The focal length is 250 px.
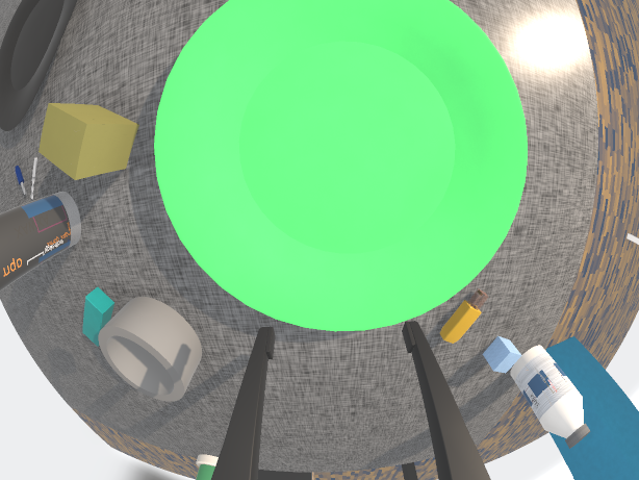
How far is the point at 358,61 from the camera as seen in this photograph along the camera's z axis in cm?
12.9

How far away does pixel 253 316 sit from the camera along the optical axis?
197mm

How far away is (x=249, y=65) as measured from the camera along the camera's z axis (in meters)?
0.126

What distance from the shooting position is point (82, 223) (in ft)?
0.555

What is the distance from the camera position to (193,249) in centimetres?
15.2

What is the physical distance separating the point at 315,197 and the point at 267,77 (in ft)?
0.275

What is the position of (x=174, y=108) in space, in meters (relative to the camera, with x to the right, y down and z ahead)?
(-0.089, -0.081, 0.123)

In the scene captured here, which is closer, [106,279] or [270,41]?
[270,41]

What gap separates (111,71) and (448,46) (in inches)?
9.93

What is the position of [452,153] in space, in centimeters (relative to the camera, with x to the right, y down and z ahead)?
(8.9, -5.8, 14.8)

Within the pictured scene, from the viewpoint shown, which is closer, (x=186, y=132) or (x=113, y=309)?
(x=186, y=132)

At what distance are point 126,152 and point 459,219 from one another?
0.249 meters

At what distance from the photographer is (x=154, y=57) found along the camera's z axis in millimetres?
125

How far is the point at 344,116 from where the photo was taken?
0.142 m

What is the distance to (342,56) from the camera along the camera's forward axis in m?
0.128

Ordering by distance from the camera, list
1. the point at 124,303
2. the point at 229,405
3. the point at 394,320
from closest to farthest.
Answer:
the point at 394,320 → the point at 124,303 → the point at 229,405

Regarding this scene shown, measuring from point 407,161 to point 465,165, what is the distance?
0.142 feet

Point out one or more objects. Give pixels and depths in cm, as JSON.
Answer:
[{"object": "block", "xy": [502, 354], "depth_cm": 19.4}, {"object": "plug", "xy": [463, 318], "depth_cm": 18.4}, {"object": "plate", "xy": [340, 154], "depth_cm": 15.0}, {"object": "bottle", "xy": [547, 394], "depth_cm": 16.2}]
